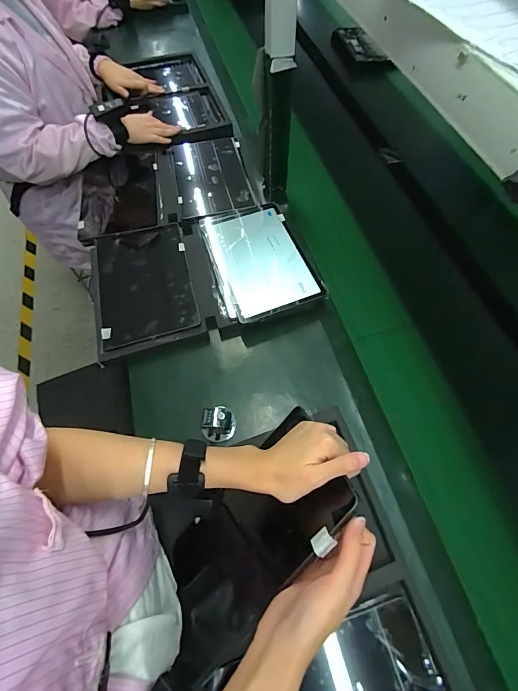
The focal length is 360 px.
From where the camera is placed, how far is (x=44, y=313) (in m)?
1.616

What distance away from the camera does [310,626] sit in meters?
0.296

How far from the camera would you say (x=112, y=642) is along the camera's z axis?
329 millimetres

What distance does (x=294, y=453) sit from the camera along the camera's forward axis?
0.373 m

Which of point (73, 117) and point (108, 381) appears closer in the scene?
point (73, 117)

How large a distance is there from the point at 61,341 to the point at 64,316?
4.46 inches

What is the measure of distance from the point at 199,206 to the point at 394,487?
66.3cm

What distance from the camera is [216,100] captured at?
0.993 meters

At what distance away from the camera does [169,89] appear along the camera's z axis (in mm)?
1021

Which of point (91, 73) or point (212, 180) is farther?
point (91, 73)

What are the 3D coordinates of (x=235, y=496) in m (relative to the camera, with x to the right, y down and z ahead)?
(-0.034, 0.231, 0.596)

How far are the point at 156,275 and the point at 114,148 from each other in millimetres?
400

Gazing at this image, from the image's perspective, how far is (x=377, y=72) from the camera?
1.155 metres

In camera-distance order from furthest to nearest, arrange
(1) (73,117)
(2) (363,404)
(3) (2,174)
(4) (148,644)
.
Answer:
(3) (2,174)
(1) (73,117)
(2) (363,404)
(4) (148,644)

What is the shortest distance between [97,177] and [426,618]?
41.68 inches

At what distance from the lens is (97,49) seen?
986 millimetres

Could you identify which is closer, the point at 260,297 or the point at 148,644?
the point at 148,644

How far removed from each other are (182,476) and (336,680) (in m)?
1.002

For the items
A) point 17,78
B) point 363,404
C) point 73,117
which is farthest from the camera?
point 73,117

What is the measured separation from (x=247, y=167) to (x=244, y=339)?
468 mm

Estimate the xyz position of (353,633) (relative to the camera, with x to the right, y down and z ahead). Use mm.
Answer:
(117, 340, 458)

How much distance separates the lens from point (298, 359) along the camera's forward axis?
0.638 meters

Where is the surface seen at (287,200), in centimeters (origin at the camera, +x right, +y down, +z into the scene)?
(7.1, -34.8, 80.4)
